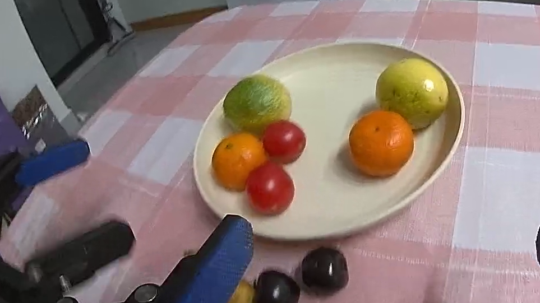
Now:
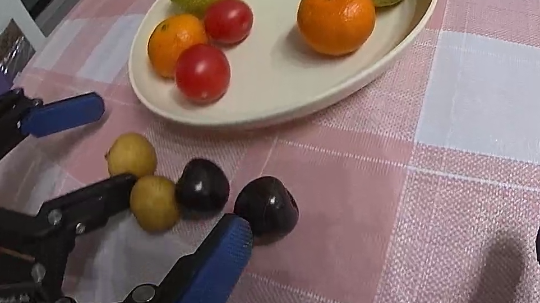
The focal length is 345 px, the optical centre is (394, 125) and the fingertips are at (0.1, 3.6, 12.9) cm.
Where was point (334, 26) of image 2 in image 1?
[382, 153]
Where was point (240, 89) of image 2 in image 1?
[302, 201]
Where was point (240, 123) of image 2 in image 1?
[309, 238]
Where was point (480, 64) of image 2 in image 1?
[501, 174]
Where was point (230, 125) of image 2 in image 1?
[300, 238]
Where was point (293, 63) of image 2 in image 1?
[346, 181]
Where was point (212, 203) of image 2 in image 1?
out of view
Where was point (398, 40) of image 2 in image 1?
[435, 163]
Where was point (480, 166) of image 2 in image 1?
[505, 261]
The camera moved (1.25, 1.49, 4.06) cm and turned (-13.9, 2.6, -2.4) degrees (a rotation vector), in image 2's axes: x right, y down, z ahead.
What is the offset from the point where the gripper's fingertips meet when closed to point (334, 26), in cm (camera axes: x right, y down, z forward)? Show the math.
Same point in image 1: (382, 153)
Lens distortion: too large to triangulate
Depth ≈ 15.6 cm
Right of the camera ≈ -2.8 cm
Down from the camera ≈ -4.7 cm
From the fingertips = (right, down, depth) - fingertips = (-2.8, -4.7, 15.6) - (0.1, 3.6, 12.9) = (-2.9, -8.3, 2.7) cm
Between the fingers? no
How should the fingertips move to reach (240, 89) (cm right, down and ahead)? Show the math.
Same point in image 1: (302, 201)
Lens distortion: too large to triangulate
Depth ≈ 17.0 cm
Right of the camera ≈ -8.2 cm
Down from the camera ≈ -1.9 cm
From the fingertips = (right, down, depth) - fingertips = (-8.2, -1.9, 17.0) - (0.1, 3.6, 12.9) = (-8.3, -5.5, 4.1) cm
Between the fingers? no
